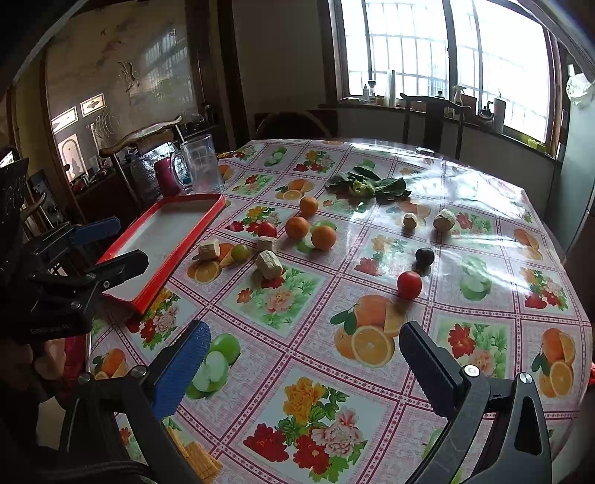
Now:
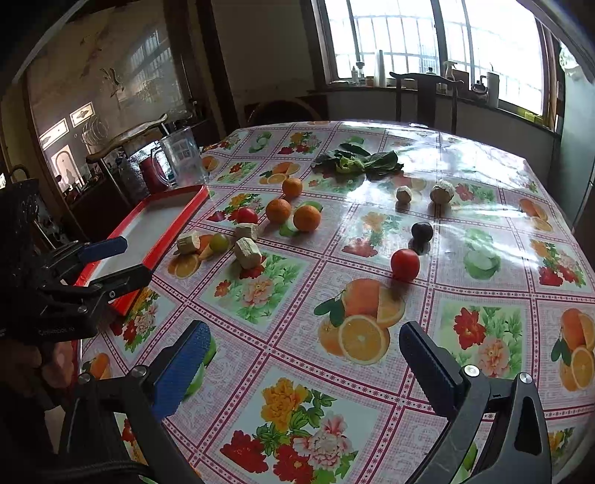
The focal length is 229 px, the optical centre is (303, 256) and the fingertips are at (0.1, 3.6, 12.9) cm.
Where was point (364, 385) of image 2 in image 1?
[373, 384]
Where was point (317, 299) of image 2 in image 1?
[333, 310]
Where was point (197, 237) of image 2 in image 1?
[218, 245]
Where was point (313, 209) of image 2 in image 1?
[329, 229]
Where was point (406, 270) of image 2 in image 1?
[410, 289]
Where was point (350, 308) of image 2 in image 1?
[362, 320]
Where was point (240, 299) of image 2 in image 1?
[262, 306]
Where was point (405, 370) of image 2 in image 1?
[407, 373]
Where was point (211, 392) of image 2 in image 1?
[236, 390]
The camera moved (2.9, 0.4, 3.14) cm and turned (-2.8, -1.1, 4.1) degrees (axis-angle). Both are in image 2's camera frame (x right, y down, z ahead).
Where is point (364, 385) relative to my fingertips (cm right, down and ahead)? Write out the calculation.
Match in image 1: (373, 384)
Lens distortion: too large to triangulate
Estimated depth ≈ 15.8 cm
Right of the camera ≈ 4.9 cm
Down from the camera ≈ 10.3 cm
From the fingertips = (right, down, depth) − fingertips = (4.9, 10.3, 15.8) − (0.1, 3.6, 12.9) = (4.8, 6.7, 2.9) cm
Would closing now pinch that exact spot? no
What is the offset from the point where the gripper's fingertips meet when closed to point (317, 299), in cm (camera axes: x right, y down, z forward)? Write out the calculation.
Match in image 1: (333, 310)
Lens distortion: small
Without the rotation = (333, 310) rotated by (2.8, 1.1, -4.1) degrees = (341, 296)
Parallax in x = 341 − 317 = 24 px
Pixels from centre = 341 − 303 = 38 px
Depth = (focal length × move right − pixels from centre × move ahead) / parallax = (229 × 2.9 − 38 × 3.14) / 24 = (664.1 − 119.32) / 24 = 544.78 / 24 = 22.7 cm
Right of the camera = (x − centre x) × depth / focal length = (317 − 303) × 22.7 / 229 = 1.4 cm
Down from the camera = (y − centre y) × depth / focal length = (299 − 256) × 22.7 / 229 = 4.3 cm
From the fingertips = (right, down, depth) − fingertips = (1.4, 4.3, 22.7) − (0.1, 3.6, 12.9) = (1.3, 0.7, 9.8) cm
Would closing now pinch that exact spot? no
